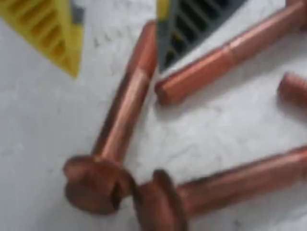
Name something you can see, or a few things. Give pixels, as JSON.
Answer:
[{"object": "pitted white foam sheet", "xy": [39, 135]}]

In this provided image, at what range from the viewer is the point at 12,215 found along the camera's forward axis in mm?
201

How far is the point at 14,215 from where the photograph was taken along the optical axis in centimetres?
20.1
